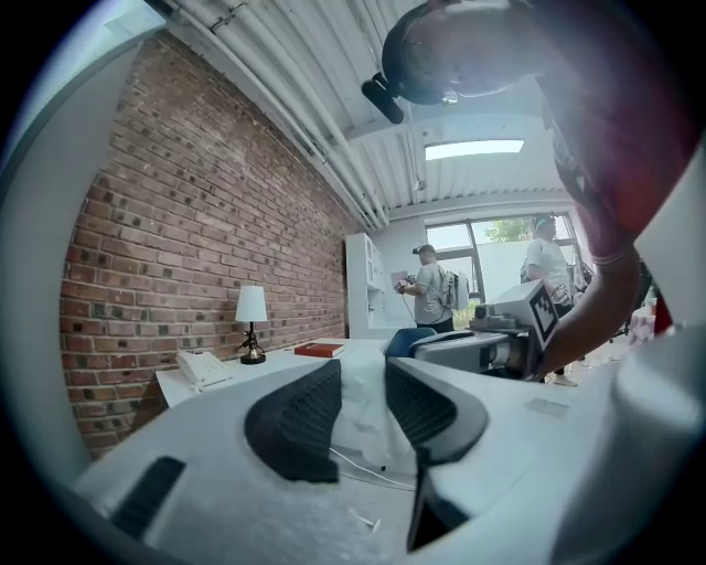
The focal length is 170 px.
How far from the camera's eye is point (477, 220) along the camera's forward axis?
290.0 cm

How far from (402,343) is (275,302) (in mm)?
951

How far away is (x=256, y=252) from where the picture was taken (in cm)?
94.8

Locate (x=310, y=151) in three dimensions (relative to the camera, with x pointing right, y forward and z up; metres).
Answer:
(-0.502, 1.508, 1.427)

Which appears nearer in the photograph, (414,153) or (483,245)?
(414,153)

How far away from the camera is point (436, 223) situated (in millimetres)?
3195

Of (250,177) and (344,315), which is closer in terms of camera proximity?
(250,177)

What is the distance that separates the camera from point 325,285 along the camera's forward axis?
5.568ft

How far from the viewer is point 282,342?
1.07 m

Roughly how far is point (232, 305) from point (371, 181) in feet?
8.38

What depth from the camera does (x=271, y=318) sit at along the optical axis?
1014mm

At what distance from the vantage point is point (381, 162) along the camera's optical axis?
203.7 cm

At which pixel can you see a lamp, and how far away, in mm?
[252, 319], 708 mm

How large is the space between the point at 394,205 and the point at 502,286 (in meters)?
2.66

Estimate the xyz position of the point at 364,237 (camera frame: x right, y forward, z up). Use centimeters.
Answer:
(10.1, 204.7, 56.1)

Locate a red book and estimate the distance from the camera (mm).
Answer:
(319,348), 911 mm

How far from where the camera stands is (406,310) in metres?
2.94

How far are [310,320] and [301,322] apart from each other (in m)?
0.11

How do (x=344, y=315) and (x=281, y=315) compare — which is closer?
(x=281, y=315)
